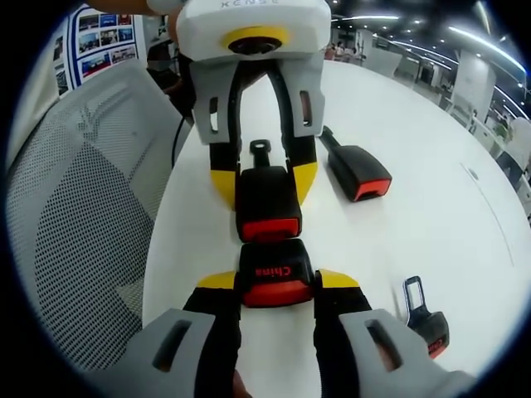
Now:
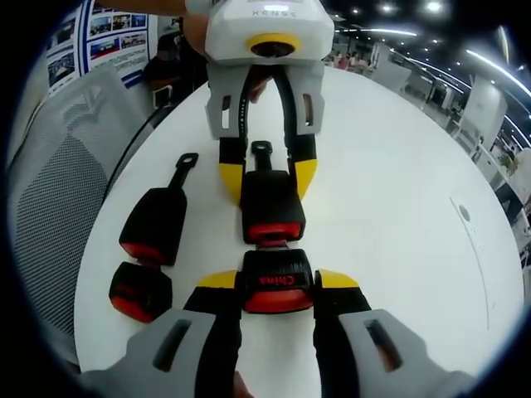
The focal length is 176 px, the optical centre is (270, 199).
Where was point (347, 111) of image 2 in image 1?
[363, 101]
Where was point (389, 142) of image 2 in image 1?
[403, 125]
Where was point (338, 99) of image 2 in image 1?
[351, 91]
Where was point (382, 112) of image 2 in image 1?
[389, 99]
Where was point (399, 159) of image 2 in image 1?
[415, 138]
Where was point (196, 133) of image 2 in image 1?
[247, 125]
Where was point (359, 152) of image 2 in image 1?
[387, 134]
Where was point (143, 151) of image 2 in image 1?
[192, 145]
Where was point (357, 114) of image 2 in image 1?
[372, 103]
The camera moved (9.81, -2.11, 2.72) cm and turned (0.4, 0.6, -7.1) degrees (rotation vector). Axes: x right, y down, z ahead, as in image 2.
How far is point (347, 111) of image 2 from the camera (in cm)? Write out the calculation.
Same point in image 1: (363, 101)
Lens distortion: too large to triangulate
Depth by eye ≈ 35.3 cm
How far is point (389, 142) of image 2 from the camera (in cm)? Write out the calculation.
Same point in image 1: (403, 125)
Lens distortion: too large to triangulate
Depth by eye ≈ 28.7 cm
